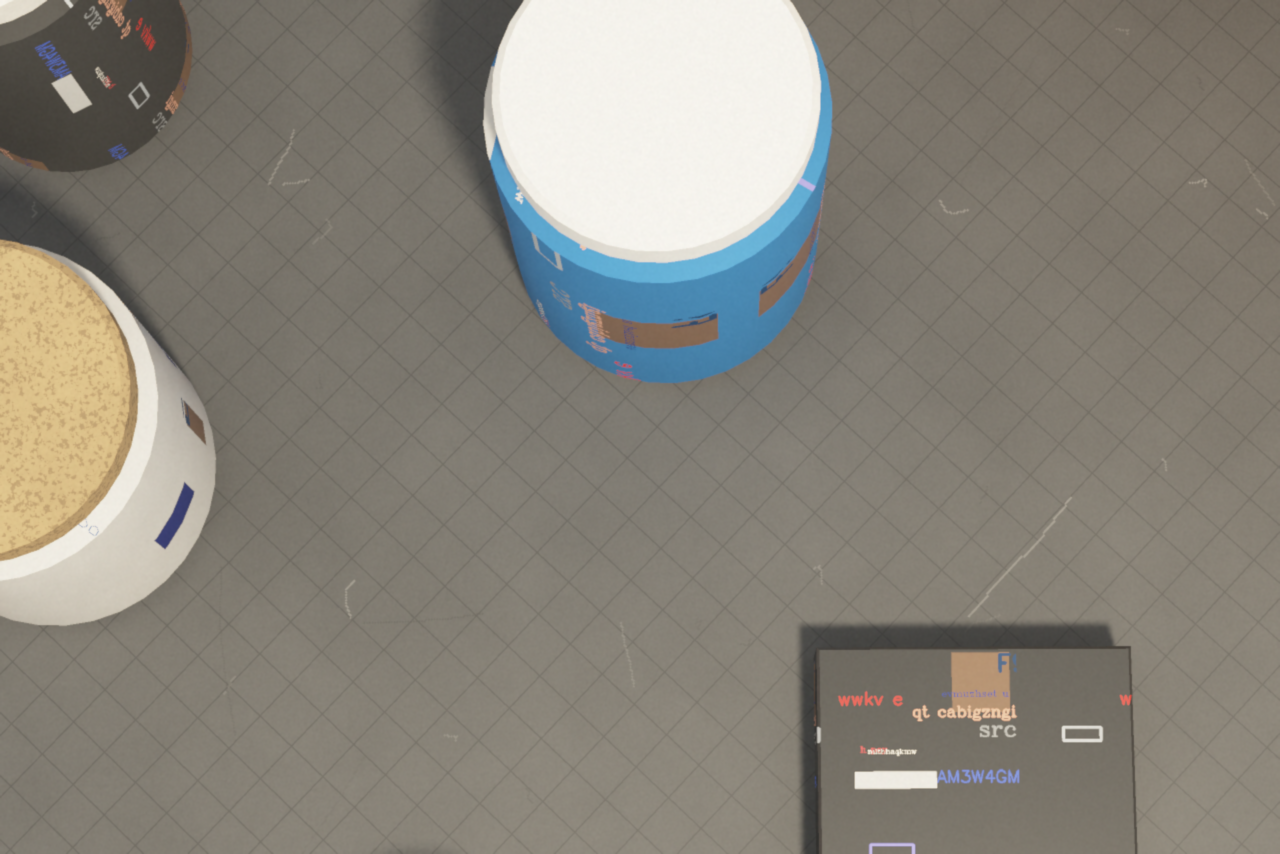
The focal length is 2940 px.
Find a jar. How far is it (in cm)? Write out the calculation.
Position in the image: (661, 175)
Endpoints: (498, 191), (823, 191)
Size in pixels = 823 - 498 = 325 px
Real size ~ 8.1 cm
Depth = focal length * real size / size in pixels = 2940 * 8.1 / 325 = 73.3 cm
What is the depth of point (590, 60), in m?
0.714
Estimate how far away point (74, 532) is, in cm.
74.4
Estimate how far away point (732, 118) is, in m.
0.710
